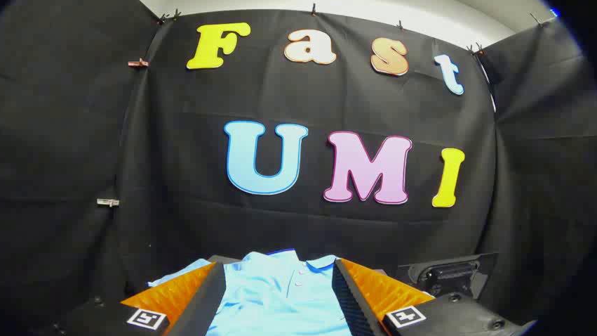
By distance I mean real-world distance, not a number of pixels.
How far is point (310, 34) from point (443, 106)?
2.495ft

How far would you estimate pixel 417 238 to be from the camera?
0.907 metres

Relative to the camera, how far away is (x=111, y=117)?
2.305 feet

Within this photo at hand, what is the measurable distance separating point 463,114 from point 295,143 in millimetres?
912

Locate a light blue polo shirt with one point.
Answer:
[281, 308]

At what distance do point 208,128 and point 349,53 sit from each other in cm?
74.0

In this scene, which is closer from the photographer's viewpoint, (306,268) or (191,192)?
(306,268)

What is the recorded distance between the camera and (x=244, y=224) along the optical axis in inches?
33.81

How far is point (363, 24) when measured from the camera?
0.940 metres

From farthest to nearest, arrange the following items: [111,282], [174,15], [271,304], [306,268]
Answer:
[174,15] → [111,282] → [306,268] → [271,304]

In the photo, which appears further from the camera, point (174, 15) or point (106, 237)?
point (174, 15)

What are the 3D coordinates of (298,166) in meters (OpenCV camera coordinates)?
(0.000, -0.008, 0.891)

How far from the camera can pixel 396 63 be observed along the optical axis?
93.8 cm

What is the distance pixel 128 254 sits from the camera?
29.54 inches

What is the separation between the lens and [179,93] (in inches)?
33.64

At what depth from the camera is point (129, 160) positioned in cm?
78.6

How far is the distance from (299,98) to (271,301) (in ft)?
2.753

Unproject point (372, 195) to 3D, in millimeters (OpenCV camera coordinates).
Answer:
(306, 126, 905)
